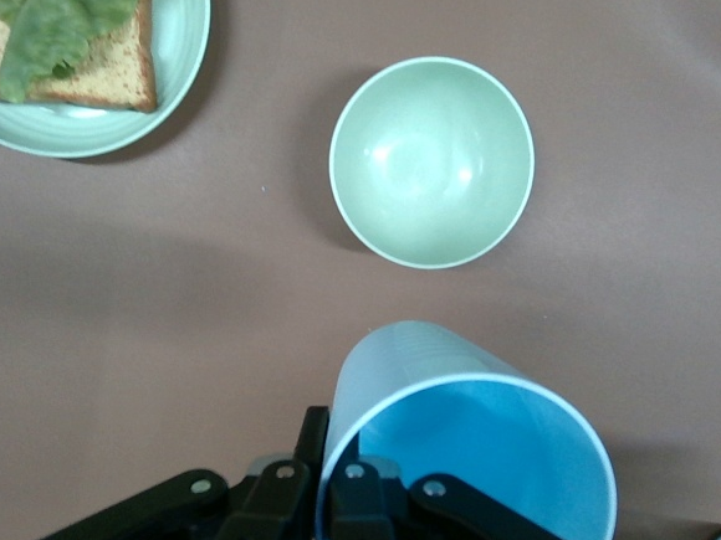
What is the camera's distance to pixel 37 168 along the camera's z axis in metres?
0.34

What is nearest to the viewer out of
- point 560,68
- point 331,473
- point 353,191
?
point 331,473

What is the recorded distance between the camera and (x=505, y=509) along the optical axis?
0.10m

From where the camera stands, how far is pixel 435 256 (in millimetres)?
334

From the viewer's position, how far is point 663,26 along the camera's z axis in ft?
1.20

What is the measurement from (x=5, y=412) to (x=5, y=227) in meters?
0.14

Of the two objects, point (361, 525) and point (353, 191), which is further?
point (353, 191)

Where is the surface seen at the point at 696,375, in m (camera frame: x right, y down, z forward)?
(0.293, 0.092, 0.416)

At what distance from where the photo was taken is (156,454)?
1.257 ft

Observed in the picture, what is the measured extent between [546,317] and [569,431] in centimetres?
28.2

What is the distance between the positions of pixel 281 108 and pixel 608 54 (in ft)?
0.83

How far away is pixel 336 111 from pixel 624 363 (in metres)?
0.32

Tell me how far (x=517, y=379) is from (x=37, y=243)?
0.36 meters

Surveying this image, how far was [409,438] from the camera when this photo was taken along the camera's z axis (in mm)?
195

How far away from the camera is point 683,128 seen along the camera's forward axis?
0.38 meters

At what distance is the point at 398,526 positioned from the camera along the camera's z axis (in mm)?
108

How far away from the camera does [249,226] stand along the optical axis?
1.186 feet

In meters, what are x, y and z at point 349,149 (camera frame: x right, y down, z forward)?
(-0.007, -0.081, 0.325)

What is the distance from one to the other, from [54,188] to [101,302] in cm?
8.9

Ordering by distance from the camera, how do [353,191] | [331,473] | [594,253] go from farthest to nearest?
[594,253] → [353,191] → [331,473]

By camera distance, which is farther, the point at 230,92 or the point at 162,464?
the point at 162,464

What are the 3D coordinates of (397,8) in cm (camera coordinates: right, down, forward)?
(2.6, -18.9, 34.6)

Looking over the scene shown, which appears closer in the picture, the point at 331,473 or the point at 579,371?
the point at 331,473
